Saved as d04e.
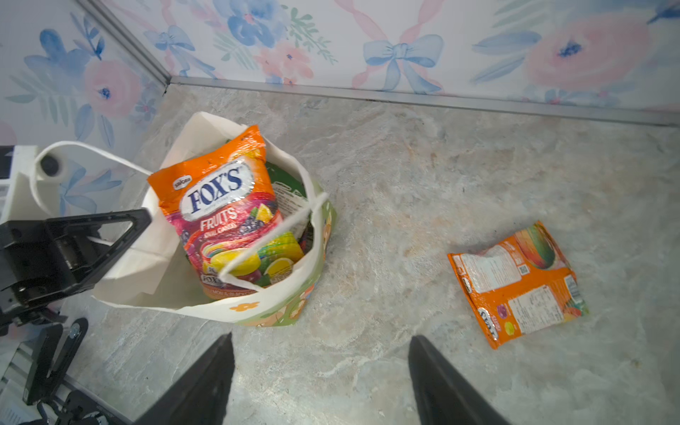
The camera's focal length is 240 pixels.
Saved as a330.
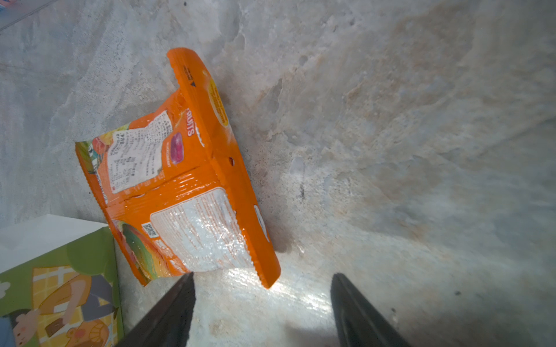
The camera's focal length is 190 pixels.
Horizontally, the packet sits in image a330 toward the left.
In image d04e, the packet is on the right.
